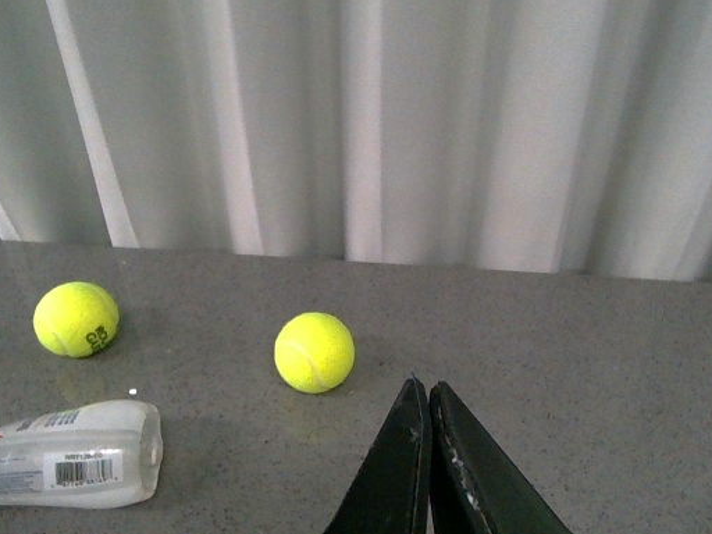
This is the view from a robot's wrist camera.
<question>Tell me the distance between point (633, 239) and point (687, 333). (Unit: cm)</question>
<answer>13.4</answer>
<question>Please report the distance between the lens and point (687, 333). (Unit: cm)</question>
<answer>55.1</answer>
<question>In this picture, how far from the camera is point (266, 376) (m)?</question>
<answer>0.500</answer>
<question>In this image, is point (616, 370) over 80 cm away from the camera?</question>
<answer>nope</answer>
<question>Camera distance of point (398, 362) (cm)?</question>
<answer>51.6</answer>
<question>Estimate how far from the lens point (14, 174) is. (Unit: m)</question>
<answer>0.658</answer>
